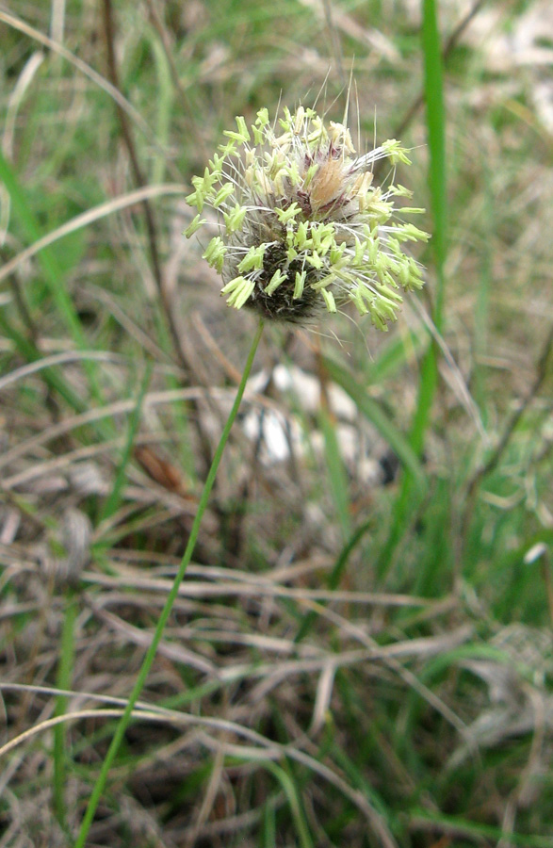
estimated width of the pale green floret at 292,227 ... 2.0 cm
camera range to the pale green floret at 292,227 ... 9.0 cm
